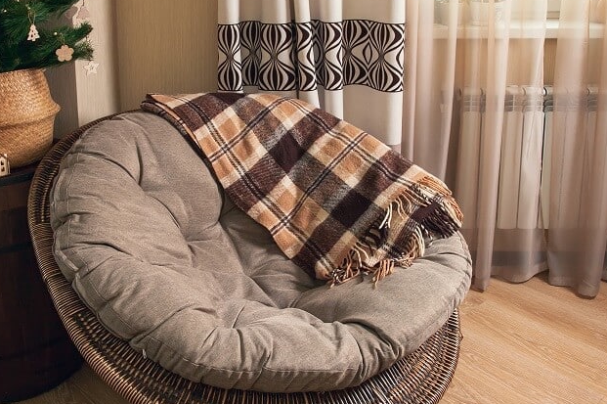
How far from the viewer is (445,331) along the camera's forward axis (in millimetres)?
1677

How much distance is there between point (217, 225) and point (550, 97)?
1195 mm

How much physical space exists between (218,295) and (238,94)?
599mm

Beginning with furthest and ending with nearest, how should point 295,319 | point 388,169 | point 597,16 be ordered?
point 597,16
point 388,169
point 295,319

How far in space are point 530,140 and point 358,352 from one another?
127 cm

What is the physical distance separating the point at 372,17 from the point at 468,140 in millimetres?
529

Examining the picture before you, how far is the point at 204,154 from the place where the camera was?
1.89 metres

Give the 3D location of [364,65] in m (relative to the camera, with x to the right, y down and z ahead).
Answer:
(0.17, -0.39, 2.27)

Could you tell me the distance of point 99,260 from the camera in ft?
4.90

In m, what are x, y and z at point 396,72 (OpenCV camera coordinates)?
(0.26, -0.36, 2.20)

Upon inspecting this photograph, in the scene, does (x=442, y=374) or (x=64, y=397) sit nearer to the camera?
(x=442, y=374)

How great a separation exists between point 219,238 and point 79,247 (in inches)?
17.2

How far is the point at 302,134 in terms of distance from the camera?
78.3 inches

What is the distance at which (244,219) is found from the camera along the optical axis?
6.32 ft

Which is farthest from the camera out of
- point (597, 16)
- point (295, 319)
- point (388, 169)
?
point (597, 16)

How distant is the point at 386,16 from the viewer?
2.18 meters

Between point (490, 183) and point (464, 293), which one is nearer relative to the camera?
point (464, 293)

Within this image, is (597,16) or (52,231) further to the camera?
(597,16)

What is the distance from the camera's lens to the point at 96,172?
1682 mm

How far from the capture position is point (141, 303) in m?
1.43

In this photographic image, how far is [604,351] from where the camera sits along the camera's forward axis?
2216 mm

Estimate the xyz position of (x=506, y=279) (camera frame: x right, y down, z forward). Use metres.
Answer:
(0.68, 0.26, 2.61)

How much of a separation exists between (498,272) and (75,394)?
143 centimetres
